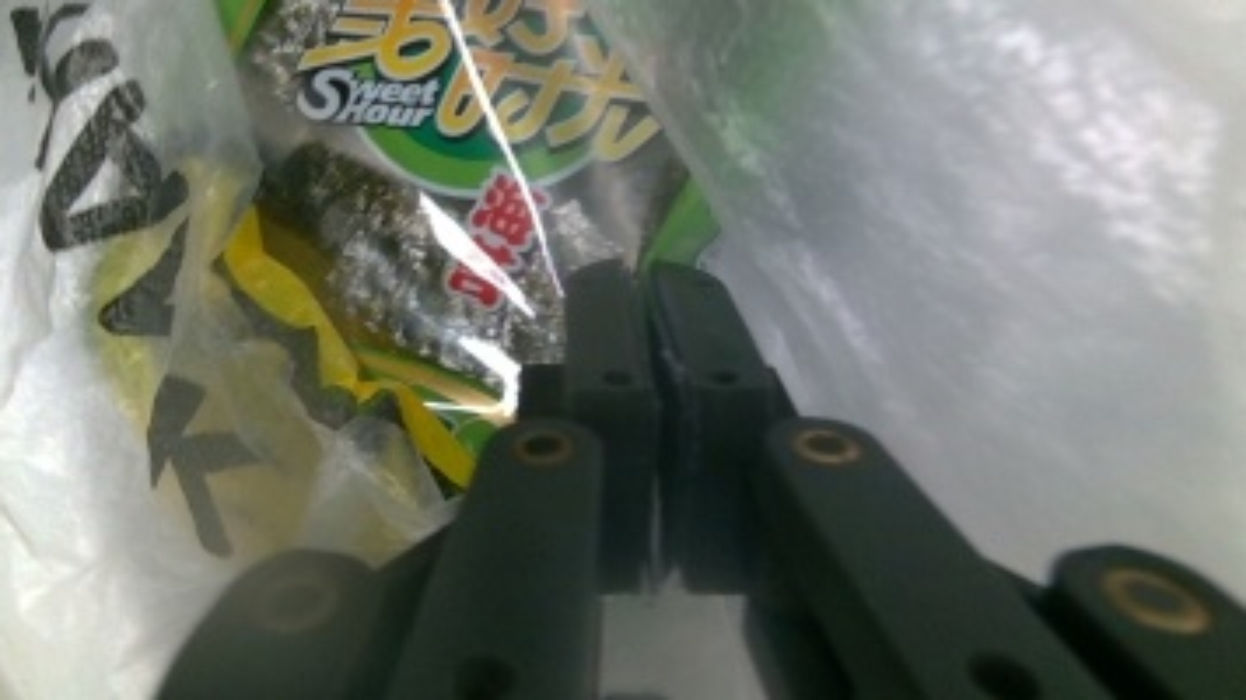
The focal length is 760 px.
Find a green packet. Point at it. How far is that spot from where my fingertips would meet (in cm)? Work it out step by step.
Where the fingertips would meet: at (629, 323), depth ≈ 11.2 cm
Green packet: at (474, 166), depth ≈ 11.9 cm
Forward = object depth - fingertip depth = 11.9 - 11.2 = 0.7 cm
Right of the fingertips ≈ -2.4 cm
Down from the fingertips ≈ -2.4 cm
Straight-line distance = √(forward² + right² + down²) = √(0.7² + (-2.4)² + (-2.4)²) = 3.5 cm
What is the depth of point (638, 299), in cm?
9.2
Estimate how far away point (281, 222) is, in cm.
12.7
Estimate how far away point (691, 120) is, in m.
0.131
